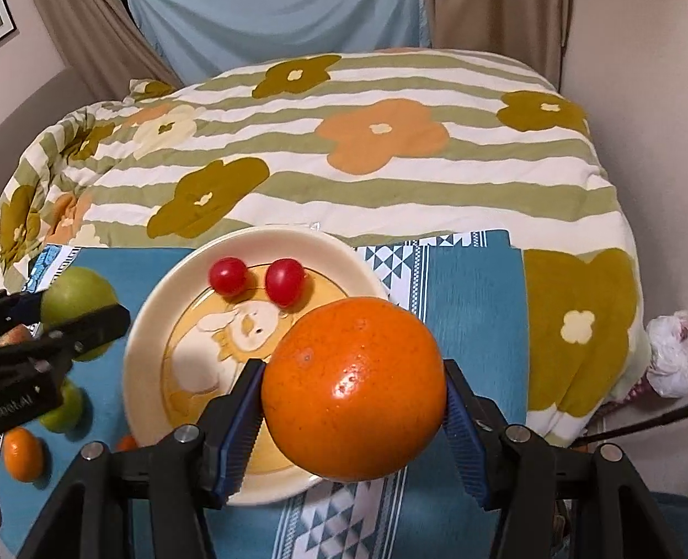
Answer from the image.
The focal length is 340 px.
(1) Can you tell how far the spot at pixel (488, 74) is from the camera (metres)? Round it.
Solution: 0.77 metres
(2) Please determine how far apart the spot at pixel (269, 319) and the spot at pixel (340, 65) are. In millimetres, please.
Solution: 942 millimetres
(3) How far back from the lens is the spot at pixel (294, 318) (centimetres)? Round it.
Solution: 25 centimetres
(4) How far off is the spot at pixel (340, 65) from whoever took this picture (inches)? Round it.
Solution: 35 inches
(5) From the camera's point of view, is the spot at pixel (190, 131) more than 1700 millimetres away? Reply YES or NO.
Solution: NO
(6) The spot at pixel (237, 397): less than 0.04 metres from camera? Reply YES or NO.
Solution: NO
